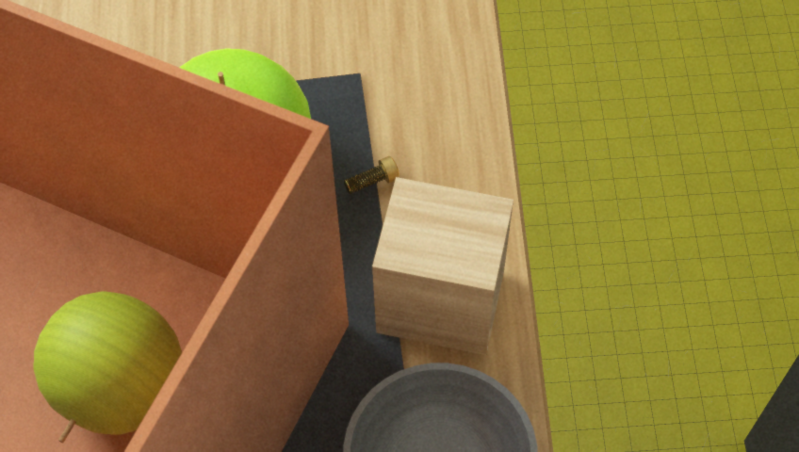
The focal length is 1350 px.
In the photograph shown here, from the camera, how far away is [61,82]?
0.537 metres

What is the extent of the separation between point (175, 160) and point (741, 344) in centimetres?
114.7

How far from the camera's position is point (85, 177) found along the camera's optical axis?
1.999 ft

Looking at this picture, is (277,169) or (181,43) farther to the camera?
(181,43)

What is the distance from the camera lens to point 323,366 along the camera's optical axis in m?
0.613

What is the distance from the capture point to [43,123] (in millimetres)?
579

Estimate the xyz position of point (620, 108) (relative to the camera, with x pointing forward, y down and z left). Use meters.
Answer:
(1.732, -0.150, -0.283)

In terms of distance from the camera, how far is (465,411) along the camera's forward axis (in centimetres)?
59.8

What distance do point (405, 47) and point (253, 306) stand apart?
10.43 inches

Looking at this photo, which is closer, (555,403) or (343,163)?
(343,163)

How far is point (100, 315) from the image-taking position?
56.1 centimetres

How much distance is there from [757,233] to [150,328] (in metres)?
1.206

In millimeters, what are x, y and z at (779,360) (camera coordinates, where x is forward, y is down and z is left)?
(1564, 155, -440)

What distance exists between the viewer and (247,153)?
51.6cm

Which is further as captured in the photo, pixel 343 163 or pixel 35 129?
pixel 343 163

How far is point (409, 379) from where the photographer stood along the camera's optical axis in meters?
0.589

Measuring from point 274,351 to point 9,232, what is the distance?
0.630 feet

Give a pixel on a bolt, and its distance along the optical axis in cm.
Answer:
(373, 175), 65.6 cm
